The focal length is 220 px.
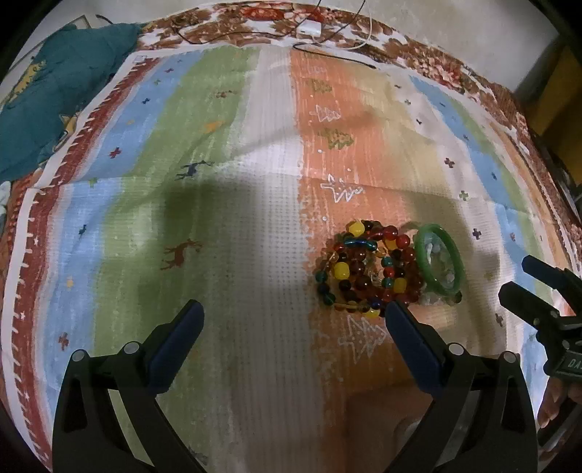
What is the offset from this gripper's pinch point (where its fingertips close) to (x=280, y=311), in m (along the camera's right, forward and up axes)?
(-0.010, 0.026, -0.017)

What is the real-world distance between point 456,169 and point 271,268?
0.31m

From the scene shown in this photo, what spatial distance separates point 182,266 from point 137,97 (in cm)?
32.2

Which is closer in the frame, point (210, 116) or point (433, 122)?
point (210, 116)

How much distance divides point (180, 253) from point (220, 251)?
0.03 metres

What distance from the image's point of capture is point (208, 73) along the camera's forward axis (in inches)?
11.05

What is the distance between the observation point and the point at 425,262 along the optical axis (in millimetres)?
166

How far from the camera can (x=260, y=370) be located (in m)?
0.13

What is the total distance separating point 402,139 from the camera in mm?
266

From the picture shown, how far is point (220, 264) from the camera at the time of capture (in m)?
0.16

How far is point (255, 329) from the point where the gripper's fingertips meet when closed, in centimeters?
4.3

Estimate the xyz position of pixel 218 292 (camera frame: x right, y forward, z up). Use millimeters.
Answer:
(-56, 154, -38)

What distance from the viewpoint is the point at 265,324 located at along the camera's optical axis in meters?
0.15

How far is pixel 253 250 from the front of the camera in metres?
0.17

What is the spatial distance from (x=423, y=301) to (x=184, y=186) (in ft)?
0.78

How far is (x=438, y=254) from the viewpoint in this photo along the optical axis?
0.20 meters

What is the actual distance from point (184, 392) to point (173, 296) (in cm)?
7.2

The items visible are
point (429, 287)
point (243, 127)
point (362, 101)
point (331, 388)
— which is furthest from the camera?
point (362, 101)

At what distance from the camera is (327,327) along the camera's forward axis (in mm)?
157

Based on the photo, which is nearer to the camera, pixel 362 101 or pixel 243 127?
pixel 243 127

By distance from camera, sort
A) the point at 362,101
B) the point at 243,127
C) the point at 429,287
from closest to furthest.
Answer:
the point at 429,287, the point at 243,127, the point at 362,101

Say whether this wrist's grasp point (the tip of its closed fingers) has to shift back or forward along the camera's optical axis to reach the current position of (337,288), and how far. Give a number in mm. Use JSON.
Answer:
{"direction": "forward", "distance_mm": 41}

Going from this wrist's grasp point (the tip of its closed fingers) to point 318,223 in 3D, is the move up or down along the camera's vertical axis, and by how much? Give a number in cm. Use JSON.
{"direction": "up", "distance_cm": 4.9}

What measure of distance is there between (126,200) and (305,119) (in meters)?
0.23

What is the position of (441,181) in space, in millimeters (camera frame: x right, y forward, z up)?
(198, 248, 80)

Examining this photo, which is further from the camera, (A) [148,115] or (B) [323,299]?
(A) [148,115]

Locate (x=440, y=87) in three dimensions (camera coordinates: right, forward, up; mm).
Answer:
(433, 441, 455)
